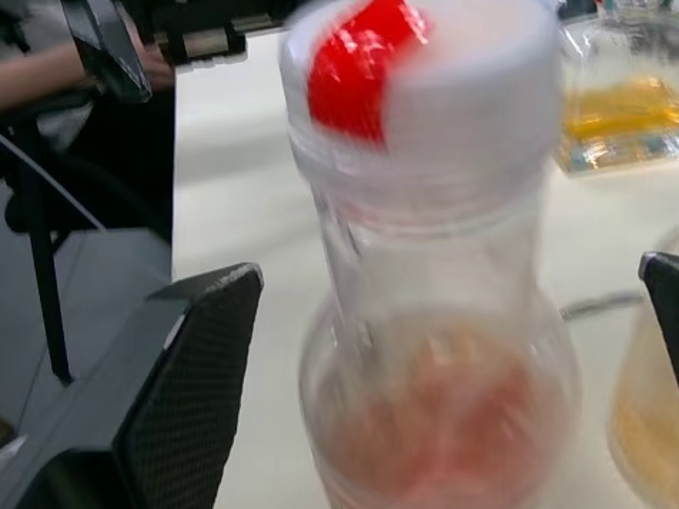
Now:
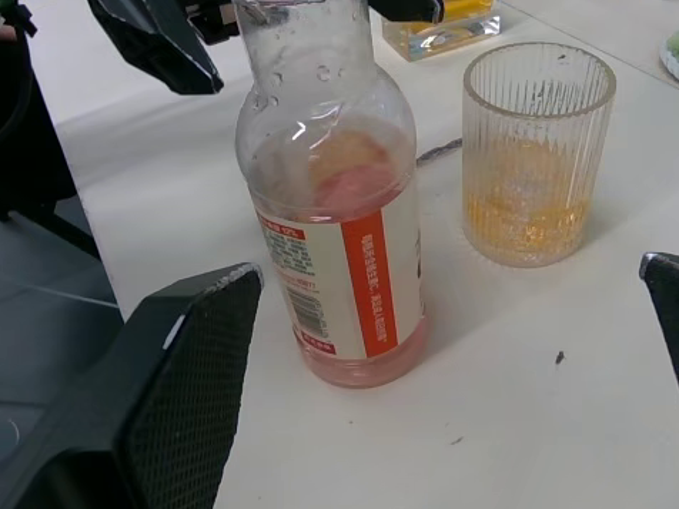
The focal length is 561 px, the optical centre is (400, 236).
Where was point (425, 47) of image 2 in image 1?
[590, 162]
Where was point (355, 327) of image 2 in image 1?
out of view
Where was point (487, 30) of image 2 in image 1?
[671, 150]
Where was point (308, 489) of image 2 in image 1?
out of view
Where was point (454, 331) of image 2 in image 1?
out of view
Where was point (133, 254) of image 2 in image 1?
hidden
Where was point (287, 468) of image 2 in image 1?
out of view
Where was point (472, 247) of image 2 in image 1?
[617, 470]
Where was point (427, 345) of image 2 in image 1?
out of view
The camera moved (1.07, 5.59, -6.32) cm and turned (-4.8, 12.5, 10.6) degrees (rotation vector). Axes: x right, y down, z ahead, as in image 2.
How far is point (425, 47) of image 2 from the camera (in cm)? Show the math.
In image 1: (590, 162)
Lens distortion: small
Corrected for the turn = (590, 162) rotated by (4.8, -12.5, -10.6) degrees = (443, 96)
Parallax in y = 96 - 47 = 49 px
Pixels from centre = 96 - 236 = -140 px
Depth = (focal length * move down - pixels from centre * move ahead) / parallax = (561 * 5.59 - (-140) * (-6.32)) / 49 = (3135.99 - 884.8) / 49 = 2251.19 / 49 = 45.9 cm
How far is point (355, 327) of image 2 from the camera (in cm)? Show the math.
In image 1: out of view, so can't triangulate
Depth ~ 21.9 cm
